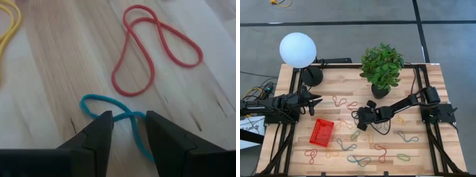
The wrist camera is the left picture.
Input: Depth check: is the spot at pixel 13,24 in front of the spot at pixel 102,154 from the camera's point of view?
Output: no
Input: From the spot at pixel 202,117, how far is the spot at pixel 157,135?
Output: Looks like 4.7 cm.
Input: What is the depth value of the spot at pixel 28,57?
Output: Somewhere near 10.4 cm.
